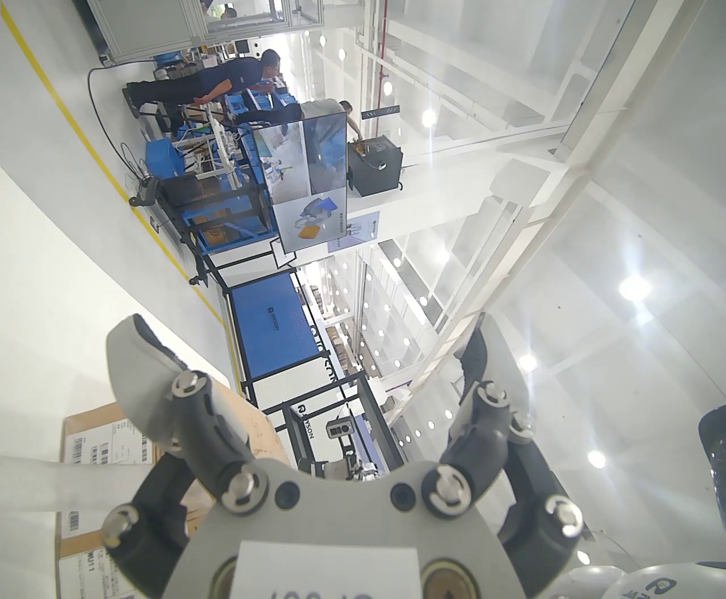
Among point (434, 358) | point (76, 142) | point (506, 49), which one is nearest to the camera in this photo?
point (76, 142)

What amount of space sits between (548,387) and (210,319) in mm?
5287

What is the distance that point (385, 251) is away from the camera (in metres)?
6.102

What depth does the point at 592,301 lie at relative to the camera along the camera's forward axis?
12.517ft

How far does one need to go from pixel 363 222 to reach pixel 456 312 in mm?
2717

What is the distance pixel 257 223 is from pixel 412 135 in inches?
123.92

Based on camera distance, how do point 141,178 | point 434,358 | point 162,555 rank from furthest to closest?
point 434,358 → point 141,178 → point 162,555

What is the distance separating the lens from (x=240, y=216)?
2.792 meters

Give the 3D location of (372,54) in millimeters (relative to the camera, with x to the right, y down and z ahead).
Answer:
(431, -4160, 4304)

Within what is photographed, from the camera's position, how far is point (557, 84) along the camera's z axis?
2915 mm

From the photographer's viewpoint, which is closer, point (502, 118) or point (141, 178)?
point (141, 178)

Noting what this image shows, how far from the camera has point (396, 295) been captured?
6224 millimetres

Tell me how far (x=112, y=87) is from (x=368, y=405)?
3.221 m

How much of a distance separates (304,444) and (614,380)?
469.4 cm

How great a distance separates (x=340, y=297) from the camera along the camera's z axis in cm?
628.3

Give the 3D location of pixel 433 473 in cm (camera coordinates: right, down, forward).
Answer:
(2.0, 3.8, 6.0)

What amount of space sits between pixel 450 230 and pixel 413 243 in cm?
76.1

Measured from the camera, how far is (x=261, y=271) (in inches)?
160.04

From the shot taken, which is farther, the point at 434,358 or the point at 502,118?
the point at 434,358

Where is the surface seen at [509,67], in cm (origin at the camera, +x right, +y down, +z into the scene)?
(205.7, -301.2, 321.4)

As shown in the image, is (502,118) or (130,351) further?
(502,118)

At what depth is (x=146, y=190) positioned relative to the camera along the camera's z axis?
2.019 meters

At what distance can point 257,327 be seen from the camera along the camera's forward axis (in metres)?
3.763
